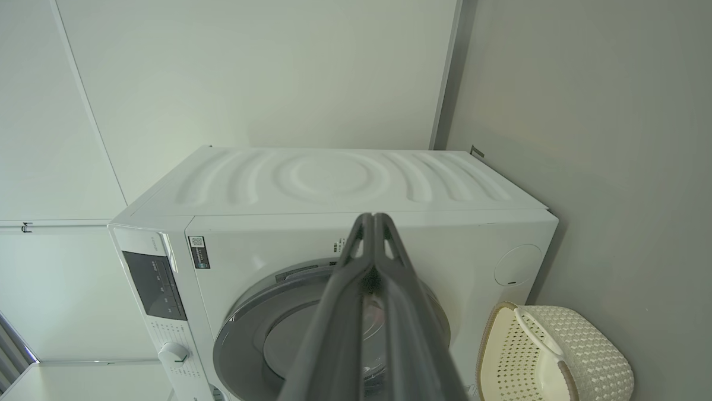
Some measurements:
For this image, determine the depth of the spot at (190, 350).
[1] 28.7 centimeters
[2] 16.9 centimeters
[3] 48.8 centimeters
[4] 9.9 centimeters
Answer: [3]
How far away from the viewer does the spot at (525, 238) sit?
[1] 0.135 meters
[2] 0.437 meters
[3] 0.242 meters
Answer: [2]
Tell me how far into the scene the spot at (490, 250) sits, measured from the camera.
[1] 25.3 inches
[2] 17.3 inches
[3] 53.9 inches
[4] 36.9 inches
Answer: [2]
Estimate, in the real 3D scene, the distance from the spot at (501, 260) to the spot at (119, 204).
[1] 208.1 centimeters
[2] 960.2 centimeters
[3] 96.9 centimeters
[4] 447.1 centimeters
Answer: [3]
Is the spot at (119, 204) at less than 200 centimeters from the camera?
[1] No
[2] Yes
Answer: [2]
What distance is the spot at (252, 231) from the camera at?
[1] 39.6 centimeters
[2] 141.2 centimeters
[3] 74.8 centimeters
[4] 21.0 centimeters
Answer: [1]
